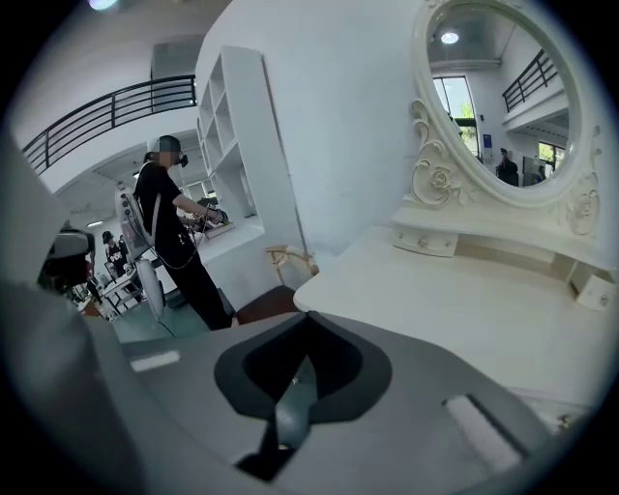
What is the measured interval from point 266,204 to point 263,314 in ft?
1.97

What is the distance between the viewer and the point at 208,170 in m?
1.21

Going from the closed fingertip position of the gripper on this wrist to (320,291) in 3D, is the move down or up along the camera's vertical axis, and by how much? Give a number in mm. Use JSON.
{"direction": "down", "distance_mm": 55}

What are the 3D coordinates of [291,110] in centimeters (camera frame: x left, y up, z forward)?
(9.6, 70.4, 60.9)

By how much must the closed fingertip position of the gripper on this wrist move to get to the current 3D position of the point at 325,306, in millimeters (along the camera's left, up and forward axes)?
(-38, -74, 174)

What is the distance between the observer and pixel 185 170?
2713 millimetres

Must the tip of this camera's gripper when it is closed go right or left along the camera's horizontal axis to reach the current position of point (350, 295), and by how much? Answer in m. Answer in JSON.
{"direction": "right", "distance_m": 0.093}

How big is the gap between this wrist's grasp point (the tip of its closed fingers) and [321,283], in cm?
24.5

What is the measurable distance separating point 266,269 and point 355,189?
65.3cm

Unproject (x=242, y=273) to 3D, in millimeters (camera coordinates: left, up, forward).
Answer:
(370, -158, 750)

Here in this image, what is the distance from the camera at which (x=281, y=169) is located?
0.80 metres

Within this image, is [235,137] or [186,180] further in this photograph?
[186,180]

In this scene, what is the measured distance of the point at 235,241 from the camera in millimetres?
786

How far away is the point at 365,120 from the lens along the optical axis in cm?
42.4

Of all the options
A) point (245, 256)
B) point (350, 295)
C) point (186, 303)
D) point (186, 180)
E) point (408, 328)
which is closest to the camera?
point (408, 328)

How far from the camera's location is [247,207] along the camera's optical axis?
1.39 meters

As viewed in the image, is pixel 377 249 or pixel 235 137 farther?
pixel 235 137

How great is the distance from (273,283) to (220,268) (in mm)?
349

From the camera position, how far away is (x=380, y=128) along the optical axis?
404 millimetres

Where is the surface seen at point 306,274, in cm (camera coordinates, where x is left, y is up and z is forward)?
(2.9, -23.1, 111.1)

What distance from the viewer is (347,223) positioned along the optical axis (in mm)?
700

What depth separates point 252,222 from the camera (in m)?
1.08

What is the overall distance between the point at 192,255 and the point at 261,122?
0.92 meters

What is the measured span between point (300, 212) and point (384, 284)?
73.1 cm

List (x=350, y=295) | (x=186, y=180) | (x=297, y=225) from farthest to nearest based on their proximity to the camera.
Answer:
(x=186, y=180)
(x=297, y=225)
(x=350, y=295)

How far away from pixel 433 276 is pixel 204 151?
186.1 cm

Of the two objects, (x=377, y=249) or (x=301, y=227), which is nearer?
(x=377, y=249)
